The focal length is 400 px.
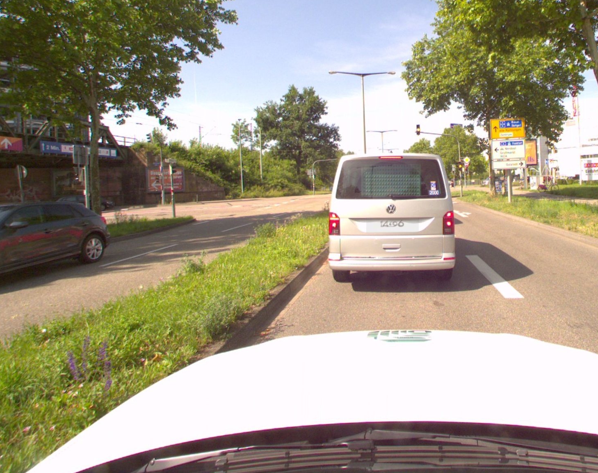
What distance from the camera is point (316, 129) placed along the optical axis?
77191 millimetres

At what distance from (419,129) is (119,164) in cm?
3497

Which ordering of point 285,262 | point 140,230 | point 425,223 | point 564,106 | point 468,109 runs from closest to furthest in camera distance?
point 425,223
point 285,262
point 140,230
point 564,106
point 468,109

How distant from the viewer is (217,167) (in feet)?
184

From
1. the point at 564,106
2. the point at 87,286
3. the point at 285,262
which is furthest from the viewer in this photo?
the point at 564,106

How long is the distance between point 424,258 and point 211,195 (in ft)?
161

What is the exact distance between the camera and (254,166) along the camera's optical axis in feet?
230

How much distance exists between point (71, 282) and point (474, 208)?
18066 millimetres

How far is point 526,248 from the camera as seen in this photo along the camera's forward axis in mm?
8024

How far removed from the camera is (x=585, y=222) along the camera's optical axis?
10.3 metres

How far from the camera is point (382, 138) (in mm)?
64820

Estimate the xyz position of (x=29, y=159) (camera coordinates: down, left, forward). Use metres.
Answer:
(-7.87, 25.41, 45.52)

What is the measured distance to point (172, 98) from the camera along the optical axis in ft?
70.7

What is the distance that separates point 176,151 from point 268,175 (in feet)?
43.4

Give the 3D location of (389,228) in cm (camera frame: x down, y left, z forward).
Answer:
(-11, -132, 570)

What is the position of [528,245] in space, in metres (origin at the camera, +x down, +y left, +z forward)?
(0.29, -5.26, 8.36)

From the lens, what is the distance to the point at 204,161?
54.4 m

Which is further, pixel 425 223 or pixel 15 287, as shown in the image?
pixel 15 287

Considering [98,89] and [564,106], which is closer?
[98,89]

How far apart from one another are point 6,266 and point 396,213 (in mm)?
7181

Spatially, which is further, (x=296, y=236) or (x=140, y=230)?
(x=140, y=230)

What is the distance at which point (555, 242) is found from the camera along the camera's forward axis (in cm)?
867

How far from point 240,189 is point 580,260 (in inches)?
2006
